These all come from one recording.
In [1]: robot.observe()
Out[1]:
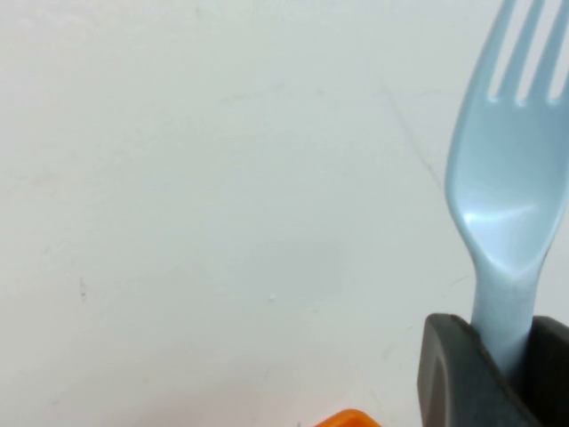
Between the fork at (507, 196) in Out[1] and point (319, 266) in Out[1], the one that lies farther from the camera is point (319, 266) in Out[1].
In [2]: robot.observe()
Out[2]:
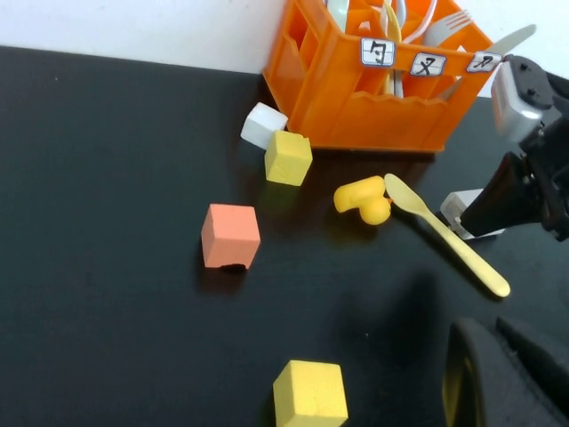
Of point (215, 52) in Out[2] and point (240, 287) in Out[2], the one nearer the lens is point (240, 287) in Out[2].
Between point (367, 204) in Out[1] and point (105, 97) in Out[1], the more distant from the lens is point (367, 204) in Out[1].
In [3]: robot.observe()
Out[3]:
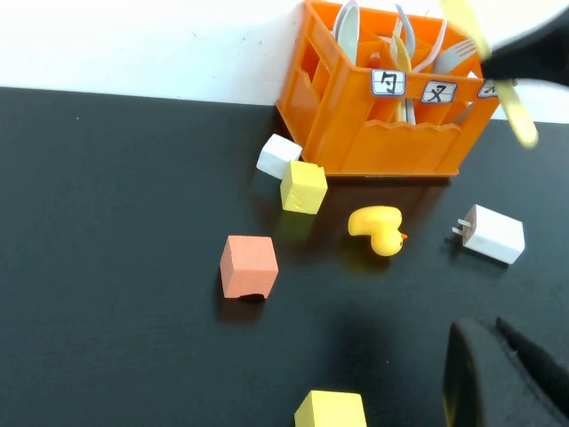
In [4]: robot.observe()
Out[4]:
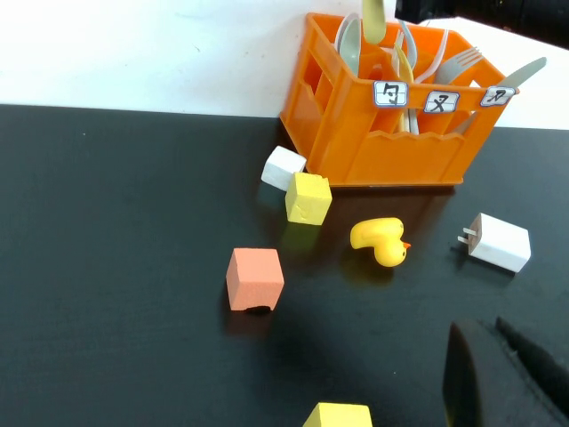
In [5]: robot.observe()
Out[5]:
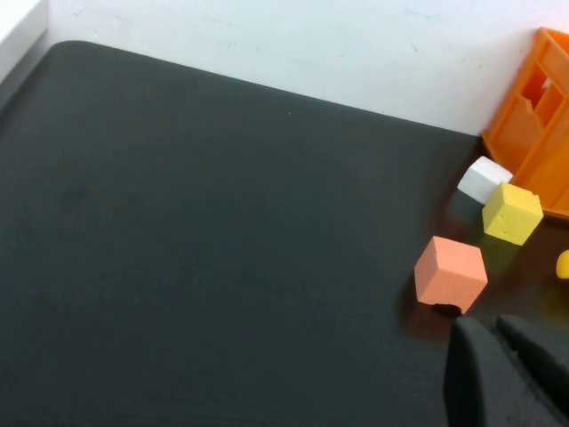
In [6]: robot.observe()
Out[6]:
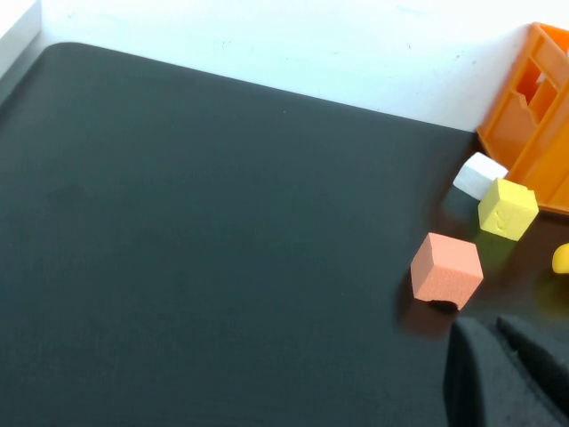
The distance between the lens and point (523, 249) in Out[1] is 11.7 centimetres.
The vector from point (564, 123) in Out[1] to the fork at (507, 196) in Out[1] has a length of 2.1 centimetres.
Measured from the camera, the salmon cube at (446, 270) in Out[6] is 37.6 centimetres away.
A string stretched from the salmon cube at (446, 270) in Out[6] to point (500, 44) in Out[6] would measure 31.0 centimetres.
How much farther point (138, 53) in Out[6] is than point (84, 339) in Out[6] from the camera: 26.1 centimetres.
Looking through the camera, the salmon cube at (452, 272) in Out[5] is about 37.5 centimetres away.
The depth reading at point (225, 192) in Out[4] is 54.0 centimetres.
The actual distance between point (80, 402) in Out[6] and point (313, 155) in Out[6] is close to 30.9 centimetres.
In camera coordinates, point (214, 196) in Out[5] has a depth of 42.6 centimetres.
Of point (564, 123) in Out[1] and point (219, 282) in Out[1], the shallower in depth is point (564, 123) in Out[1].
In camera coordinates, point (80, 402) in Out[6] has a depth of 27.7 centimetres.
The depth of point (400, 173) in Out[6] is 52.3 centimetres.
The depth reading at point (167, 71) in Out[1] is 18.0 centimetres.
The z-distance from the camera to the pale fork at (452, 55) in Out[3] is 56.9 centimetres.
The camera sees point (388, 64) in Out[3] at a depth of 55.4 centimetres.
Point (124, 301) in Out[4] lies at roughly 41.5 centimetres from the camera.
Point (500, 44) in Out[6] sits 56.5 centimetres from the camera.
